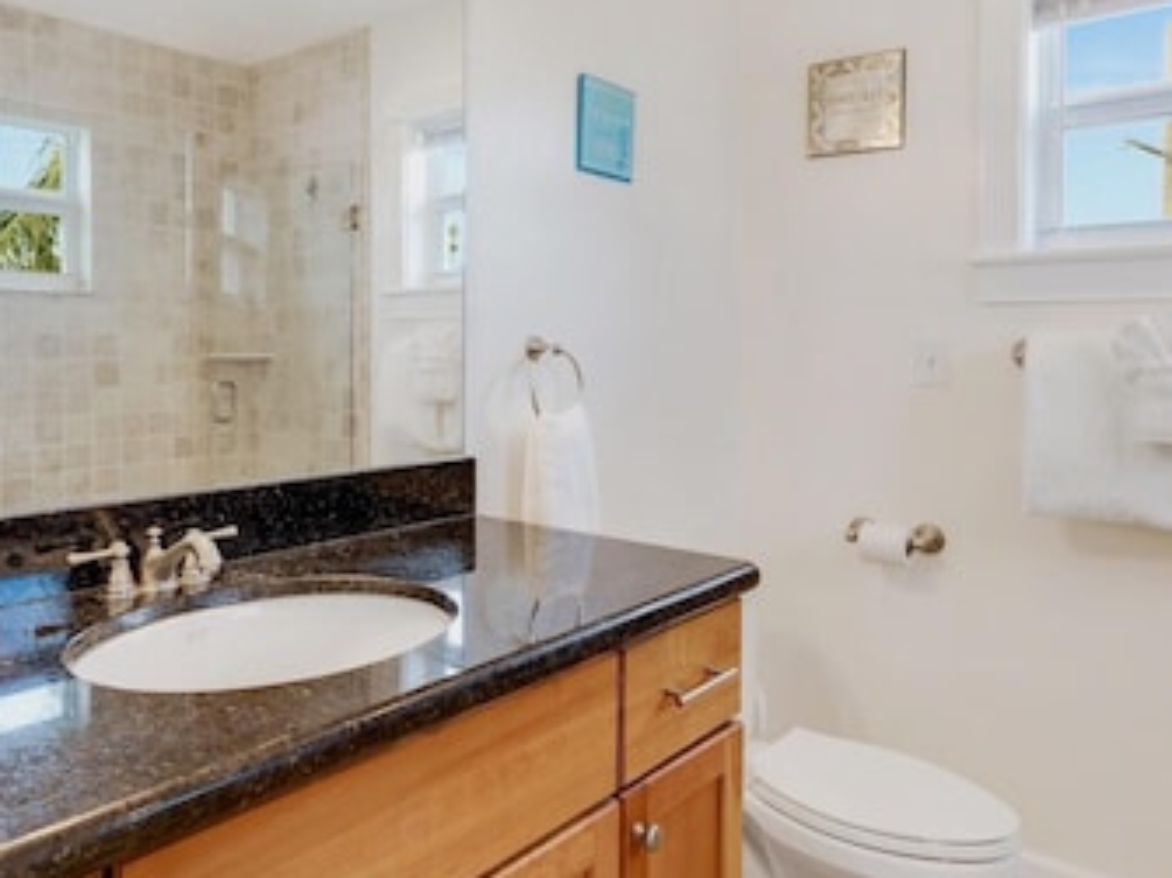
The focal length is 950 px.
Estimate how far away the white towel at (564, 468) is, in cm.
167.4
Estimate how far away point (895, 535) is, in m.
2.104
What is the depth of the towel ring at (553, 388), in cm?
181.2
